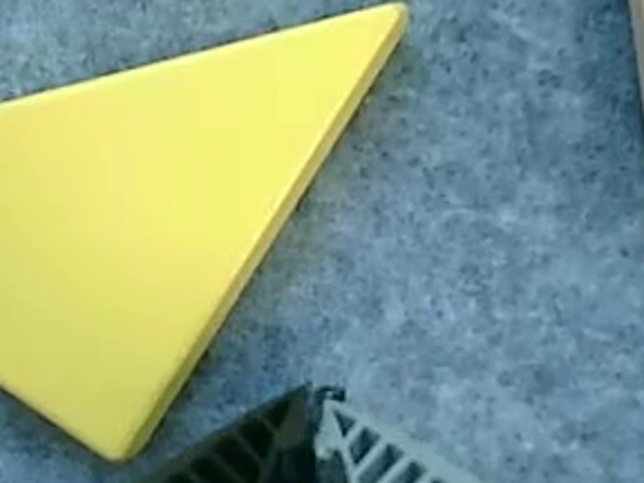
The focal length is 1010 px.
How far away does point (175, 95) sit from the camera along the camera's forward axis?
0.412ft

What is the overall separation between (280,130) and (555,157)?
1.37 inches

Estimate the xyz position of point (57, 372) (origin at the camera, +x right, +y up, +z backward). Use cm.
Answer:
(-3.2, -1.6, -12.3)

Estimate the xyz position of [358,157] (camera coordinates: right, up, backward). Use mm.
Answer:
(5, 11, -130)

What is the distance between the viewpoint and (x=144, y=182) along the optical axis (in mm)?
125

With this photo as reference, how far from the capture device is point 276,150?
0.405 ft

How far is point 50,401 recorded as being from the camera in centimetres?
12.3

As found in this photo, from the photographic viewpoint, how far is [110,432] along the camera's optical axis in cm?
12.2

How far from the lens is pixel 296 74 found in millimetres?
124

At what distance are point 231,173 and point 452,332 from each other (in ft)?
0.112

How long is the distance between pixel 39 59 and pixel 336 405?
61mm

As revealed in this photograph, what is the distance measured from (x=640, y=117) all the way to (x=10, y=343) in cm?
8.3

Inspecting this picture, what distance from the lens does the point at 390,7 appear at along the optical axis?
12.5 cm

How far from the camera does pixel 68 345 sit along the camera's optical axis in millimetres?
123

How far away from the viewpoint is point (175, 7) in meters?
0.135

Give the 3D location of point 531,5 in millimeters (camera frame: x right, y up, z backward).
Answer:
(27, 30, -129)

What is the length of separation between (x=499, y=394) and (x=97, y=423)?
0.050m

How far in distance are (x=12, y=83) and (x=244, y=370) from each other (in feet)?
0.163
